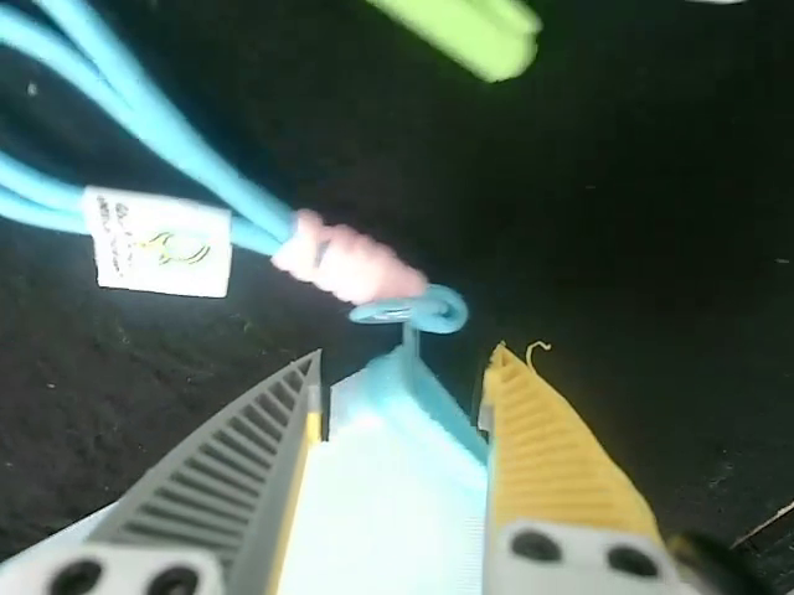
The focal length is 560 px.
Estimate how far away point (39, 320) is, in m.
0.155
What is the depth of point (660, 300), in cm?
16.1
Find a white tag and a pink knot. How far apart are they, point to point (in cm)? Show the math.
White tag: at (154, 243), depth ~ 14.1 cm
Pink knot: at (341, 267), depth ~ 14.7 cm
Gap in the image plane ~ 4.7 cm
Depth gap = 14.7 - 14.1 = 0.6 cm
Distance = sqrt(gap in the image plane**2 + depth gap**2) = sqrt(4.7**2 + 0.6**2) = 4.7 cm
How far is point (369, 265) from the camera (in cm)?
14.7
